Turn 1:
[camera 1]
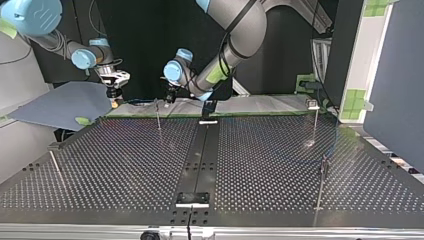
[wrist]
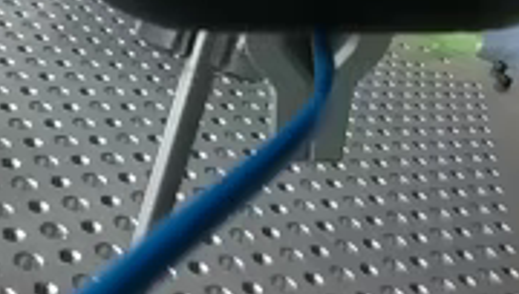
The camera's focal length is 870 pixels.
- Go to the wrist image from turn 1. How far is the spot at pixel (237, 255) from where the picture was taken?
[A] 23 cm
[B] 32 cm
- [B]
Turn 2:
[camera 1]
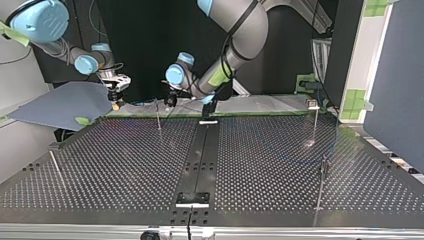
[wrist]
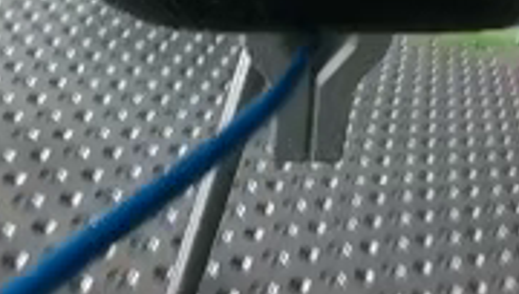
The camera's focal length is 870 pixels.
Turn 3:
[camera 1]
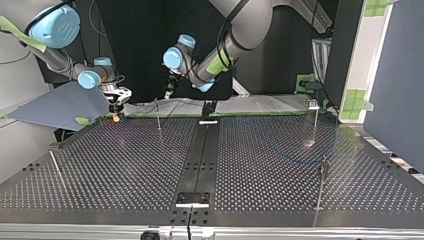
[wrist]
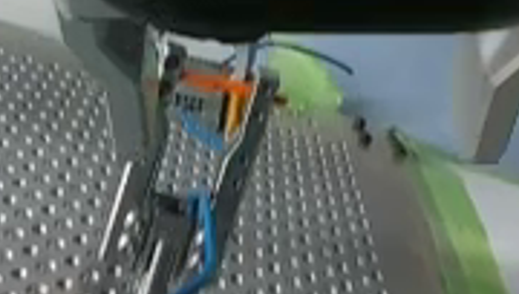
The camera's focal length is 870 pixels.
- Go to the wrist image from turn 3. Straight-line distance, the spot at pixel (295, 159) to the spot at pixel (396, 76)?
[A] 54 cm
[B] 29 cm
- [B]
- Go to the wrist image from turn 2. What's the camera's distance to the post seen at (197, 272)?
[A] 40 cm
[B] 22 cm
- [B]
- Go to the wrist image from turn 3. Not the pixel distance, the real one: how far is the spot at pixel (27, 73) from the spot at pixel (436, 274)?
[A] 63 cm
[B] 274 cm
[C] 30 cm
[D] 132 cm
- [C]
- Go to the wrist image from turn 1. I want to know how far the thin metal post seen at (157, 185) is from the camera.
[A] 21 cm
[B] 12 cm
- [A]
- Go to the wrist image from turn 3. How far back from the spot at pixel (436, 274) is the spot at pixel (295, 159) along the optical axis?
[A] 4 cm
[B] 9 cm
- [B]
